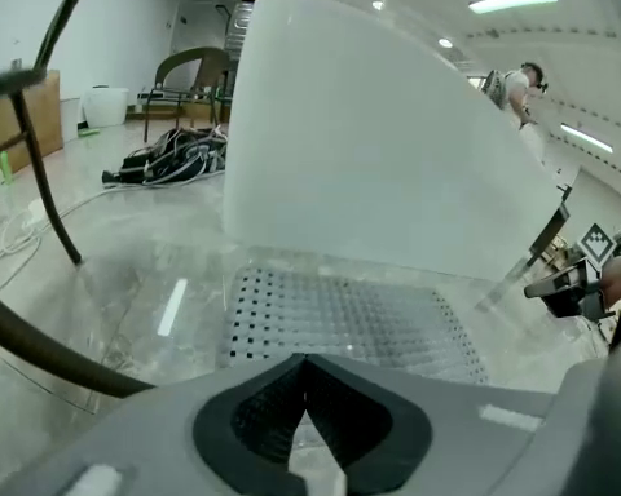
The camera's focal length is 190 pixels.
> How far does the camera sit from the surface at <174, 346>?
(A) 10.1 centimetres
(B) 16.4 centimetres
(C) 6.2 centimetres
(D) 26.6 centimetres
D
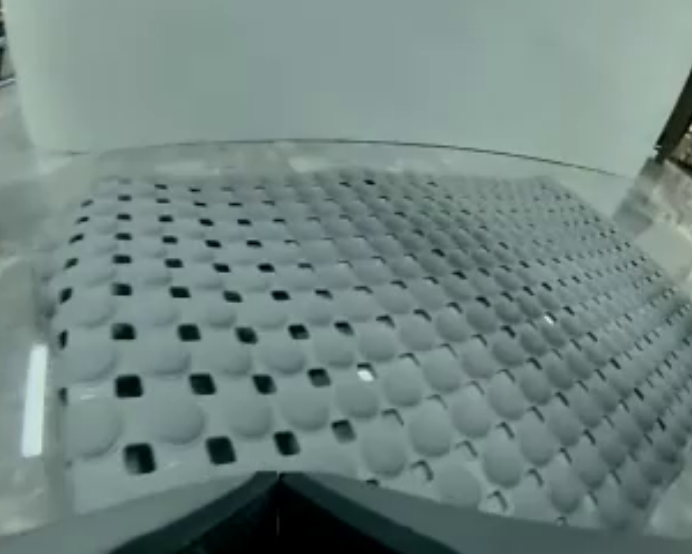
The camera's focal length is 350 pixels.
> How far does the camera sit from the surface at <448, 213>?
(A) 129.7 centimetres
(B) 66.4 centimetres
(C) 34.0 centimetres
C
